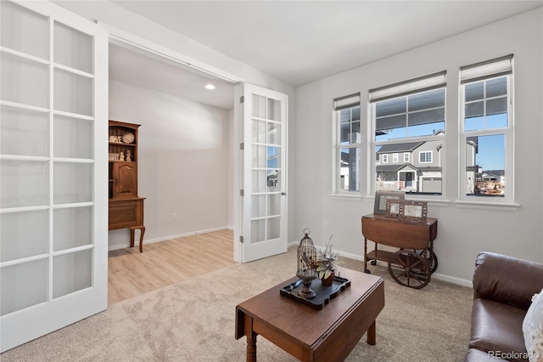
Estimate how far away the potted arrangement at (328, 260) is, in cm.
147.0
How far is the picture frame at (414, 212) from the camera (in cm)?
258.2
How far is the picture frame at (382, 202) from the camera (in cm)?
300.0
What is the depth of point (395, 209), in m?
2.754
